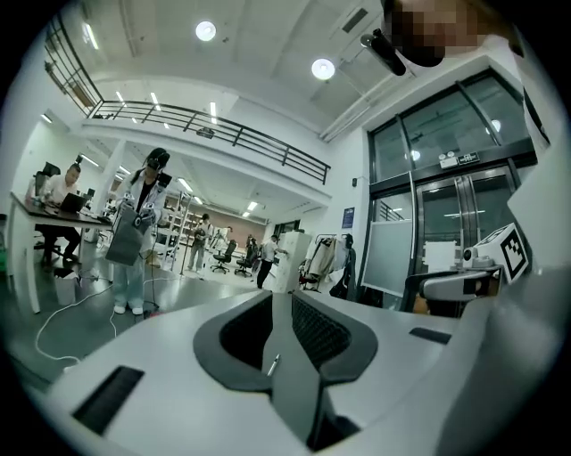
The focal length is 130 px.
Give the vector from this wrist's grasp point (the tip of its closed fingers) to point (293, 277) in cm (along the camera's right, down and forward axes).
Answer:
(23.4, 136.0, 334.6)

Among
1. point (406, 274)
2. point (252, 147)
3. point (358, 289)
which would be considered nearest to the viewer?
point (406, 274)

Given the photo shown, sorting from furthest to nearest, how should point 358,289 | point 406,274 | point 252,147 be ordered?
point 252,147 > point 358,289 > point 406,274

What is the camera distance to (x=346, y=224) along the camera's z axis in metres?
2.712

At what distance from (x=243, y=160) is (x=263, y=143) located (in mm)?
868

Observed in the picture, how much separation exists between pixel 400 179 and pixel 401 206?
49.2 centimetres

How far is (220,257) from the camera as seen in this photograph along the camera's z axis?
4.172 meters

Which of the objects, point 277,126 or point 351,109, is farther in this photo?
point 277,126

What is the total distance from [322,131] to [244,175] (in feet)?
9.920

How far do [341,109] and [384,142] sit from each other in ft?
5.352

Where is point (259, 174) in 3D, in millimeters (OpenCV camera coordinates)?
(-559, -1107, 2802)

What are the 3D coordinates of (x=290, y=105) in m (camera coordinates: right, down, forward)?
(0.166, -3.610, 3.276)

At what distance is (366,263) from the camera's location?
238.6 centimetres

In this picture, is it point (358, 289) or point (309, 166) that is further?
point (309, 166)

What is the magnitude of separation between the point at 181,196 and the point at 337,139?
4495mm

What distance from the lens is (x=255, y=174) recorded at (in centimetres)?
277.2

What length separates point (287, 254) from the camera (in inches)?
153.30

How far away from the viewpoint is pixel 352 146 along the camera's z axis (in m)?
2.995

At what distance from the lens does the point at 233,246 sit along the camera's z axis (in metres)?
4.554

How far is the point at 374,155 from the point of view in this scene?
2.786m

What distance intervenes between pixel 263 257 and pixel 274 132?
3459 millimetres

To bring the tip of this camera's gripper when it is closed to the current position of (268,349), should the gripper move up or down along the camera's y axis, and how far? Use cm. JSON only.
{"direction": "down", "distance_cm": 119.4}

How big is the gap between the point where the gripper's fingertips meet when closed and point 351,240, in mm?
2500

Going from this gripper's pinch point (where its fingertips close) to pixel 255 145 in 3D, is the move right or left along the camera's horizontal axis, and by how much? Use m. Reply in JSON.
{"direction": "left", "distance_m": 0.713}

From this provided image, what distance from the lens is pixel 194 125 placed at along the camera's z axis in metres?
2.459

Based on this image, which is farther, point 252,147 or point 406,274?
point 252,147

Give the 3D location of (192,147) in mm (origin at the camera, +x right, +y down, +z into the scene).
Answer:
(-1936, -1625, 2262)
